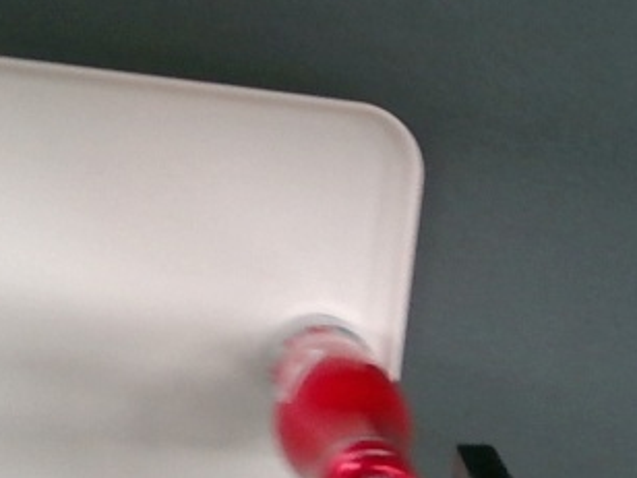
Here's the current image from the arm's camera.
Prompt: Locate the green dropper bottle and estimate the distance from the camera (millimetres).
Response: I can't find the green dropper bottle in this picture.

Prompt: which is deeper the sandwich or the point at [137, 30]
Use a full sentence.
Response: I'd need a view that shows the sandwich, and this one doesn't.

